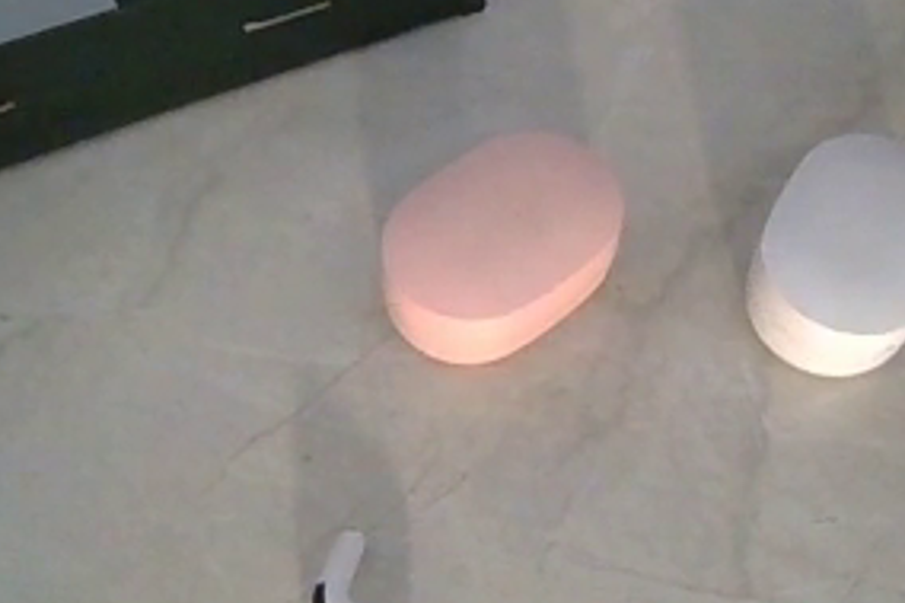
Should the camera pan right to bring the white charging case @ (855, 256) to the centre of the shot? yes
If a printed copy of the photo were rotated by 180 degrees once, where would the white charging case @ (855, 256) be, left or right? left
